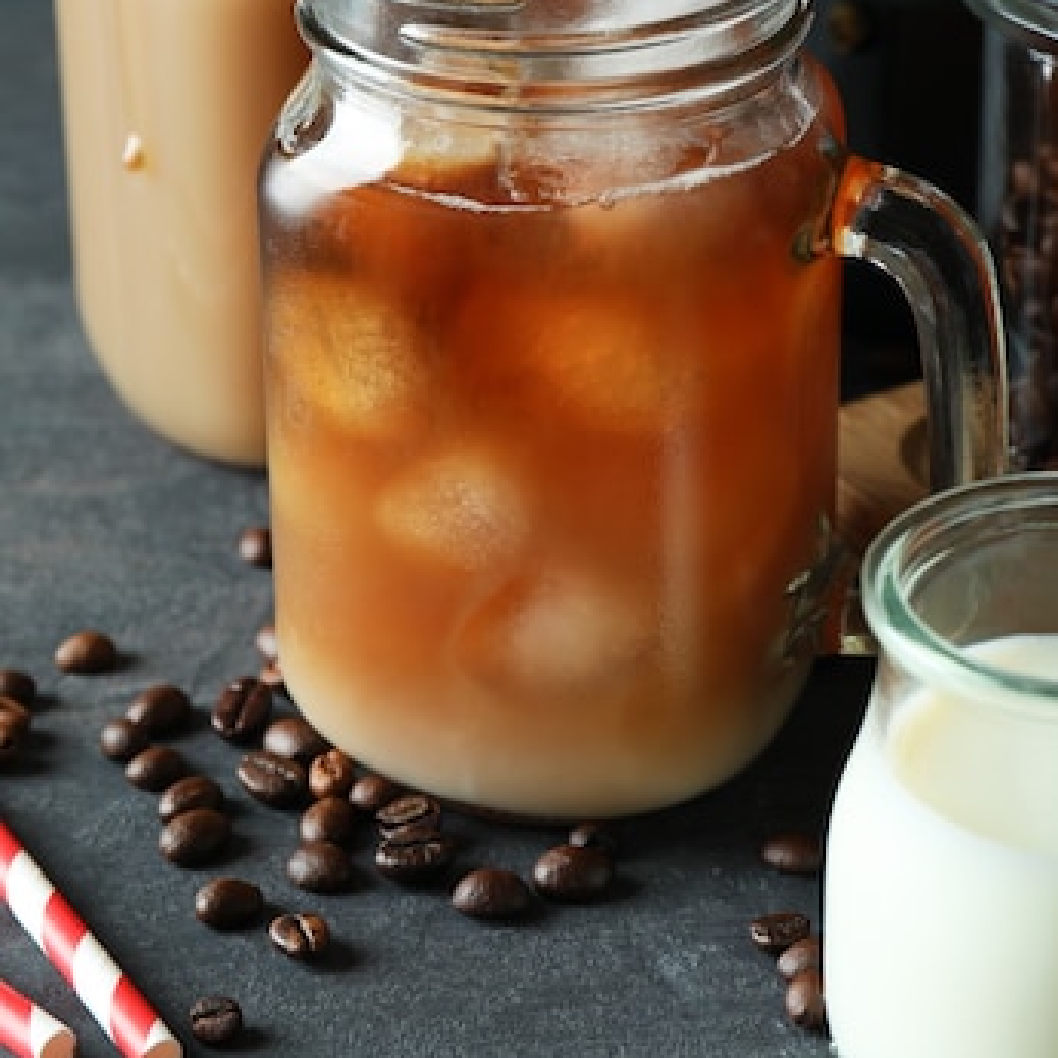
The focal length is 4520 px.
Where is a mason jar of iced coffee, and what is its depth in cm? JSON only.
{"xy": [573, 307], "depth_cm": 59.8}
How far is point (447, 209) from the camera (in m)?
0.598
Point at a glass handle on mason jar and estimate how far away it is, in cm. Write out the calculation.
Location: (937, 310)
Edges: (879, 163), (995, 472)
Span in the image = √((995 - 879)² + (472 - 163)²) = 330 px
Physical span ≈ 4.6 cm
Depth = focal length × physical span / span in the image = 4520 × 4.6 / 330 = 63.0 cm
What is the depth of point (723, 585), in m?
0.619
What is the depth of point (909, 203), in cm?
62.1
